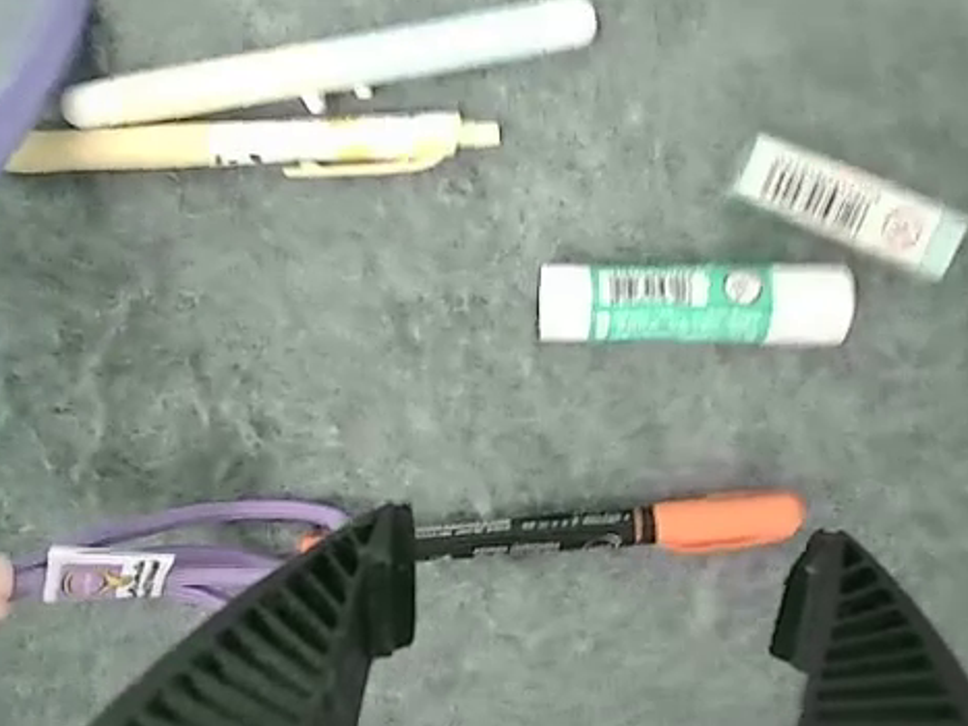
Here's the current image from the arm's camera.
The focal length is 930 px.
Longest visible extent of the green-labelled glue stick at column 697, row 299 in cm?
8.3cm
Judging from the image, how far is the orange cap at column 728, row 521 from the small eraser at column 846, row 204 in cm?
9.0cm
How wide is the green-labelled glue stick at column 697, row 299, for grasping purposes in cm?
2.1cm
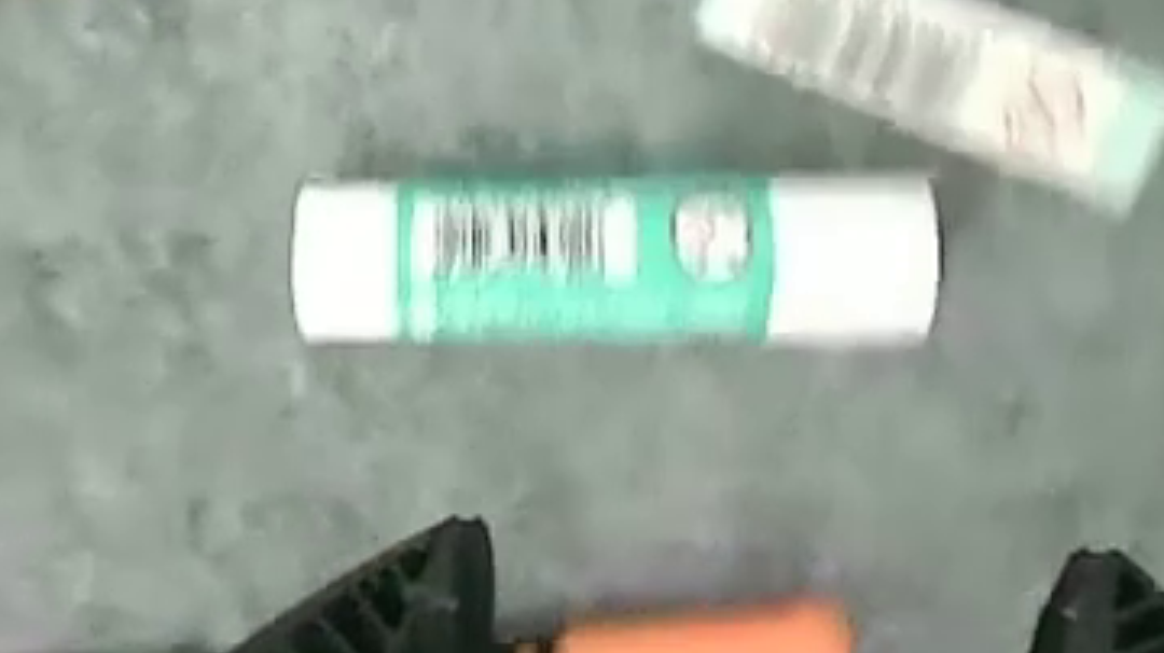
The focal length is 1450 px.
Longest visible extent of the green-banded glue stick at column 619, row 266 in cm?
8.3cm
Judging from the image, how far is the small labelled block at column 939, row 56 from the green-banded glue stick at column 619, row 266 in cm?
4.8cm
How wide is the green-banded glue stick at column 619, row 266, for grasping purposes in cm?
2.1cm
